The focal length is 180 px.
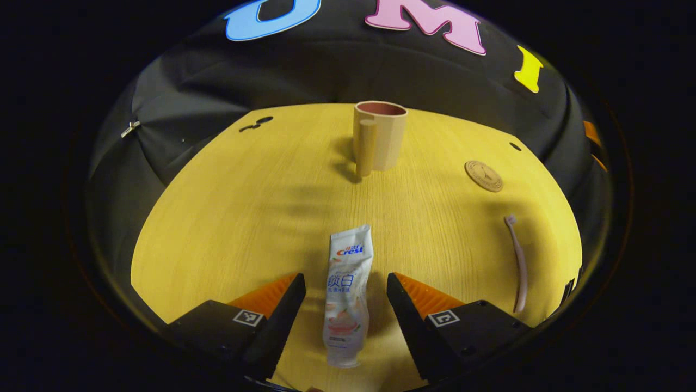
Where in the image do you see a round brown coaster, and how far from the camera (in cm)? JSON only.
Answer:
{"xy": [484, 175], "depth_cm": 26.8}

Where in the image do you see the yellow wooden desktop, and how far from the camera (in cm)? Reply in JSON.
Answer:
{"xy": [260, 207], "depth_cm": 21.9}

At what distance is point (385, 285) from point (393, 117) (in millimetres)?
223

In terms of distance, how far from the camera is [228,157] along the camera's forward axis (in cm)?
31.0

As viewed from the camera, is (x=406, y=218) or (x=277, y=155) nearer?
(x=406, y=218)

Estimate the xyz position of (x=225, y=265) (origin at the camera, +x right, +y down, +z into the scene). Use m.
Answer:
(-0.149, 0.095, 0.156)

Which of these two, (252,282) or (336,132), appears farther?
(336,132)

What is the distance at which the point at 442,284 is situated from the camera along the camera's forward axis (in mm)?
148

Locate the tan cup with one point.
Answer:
(380, 136)

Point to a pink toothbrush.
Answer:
(521,261)

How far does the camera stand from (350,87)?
1.399 feet

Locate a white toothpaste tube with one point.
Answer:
(346, 296)

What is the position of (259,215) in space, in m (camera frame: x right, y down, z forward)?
(-0.117, 0.029, 0.210)

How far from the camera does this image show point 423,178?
259mm

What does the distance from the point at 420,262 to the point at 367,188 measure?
0.133m

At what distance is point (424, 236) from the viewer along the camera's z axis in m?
0.192

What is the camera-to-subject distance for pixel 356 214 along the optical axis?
214mm

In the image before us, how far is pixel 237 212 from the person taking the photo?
0.212m

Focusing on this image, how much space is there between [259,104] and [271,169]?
0.431m

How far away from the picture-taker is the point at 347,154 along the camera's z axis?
29.8cm

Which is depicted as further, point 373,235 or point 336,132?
point 336,132

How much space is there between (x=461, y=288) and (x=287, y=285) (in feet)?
0.603

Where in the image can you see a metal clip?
[130,128]
